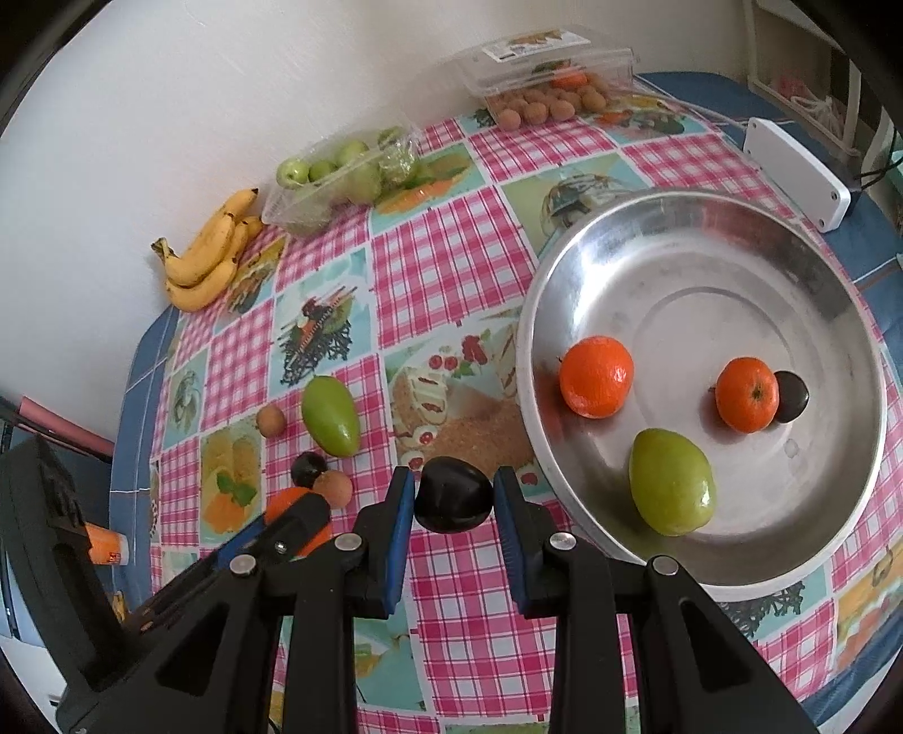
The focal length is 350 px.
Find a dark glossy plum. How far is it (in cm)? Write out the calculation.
Pixel: (452, 496)
Edge pixels: (447, 534), (463, 460)
Size in pixels = sqrt((463 - 447)^2 + (534 - 460)^2) = 76 px
Real size: about 2.7 cm
Distance from the camera = focal length * real size / size in pixels = 350 * 2.7 / 76 = 12.4 cm
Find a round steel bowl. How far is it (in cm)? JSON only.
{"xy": [666, 225], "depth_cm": 17.0}
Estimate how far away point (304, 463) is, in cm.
20.6
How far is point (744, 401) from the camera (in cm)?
11.5
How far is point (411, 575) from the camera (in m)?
0.175
